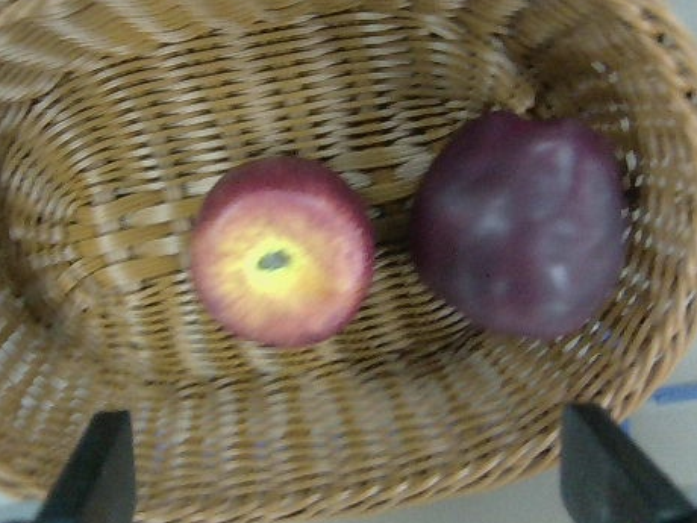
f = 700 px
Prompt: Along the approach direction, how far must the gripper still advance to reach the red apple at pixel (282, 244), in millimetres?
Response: 96

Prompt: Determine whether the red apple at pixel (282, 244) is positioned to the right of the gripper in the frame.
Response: No.

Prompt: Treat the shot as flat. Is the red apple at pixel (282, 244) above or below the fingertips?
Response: Above.

